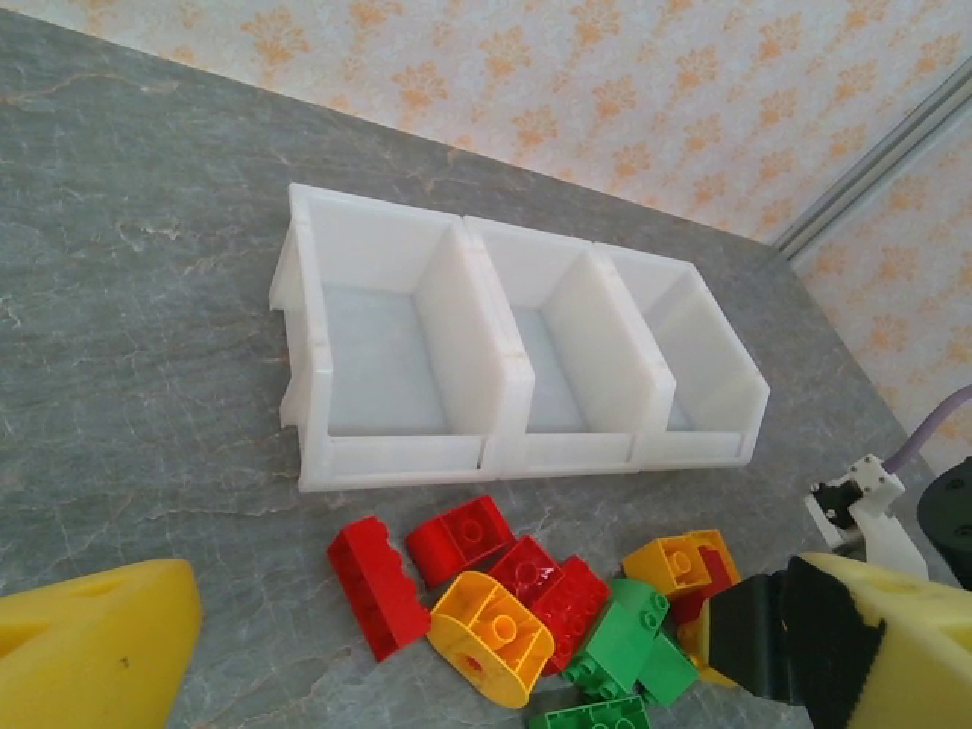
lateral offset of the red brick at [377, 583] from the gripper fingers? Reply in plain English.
Just about 5.3cm to the left.

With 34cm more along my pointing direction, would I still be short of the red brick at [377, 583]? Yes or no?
No.

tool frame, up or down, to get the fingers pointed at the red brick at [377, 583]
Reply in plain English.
The gripper should go down.

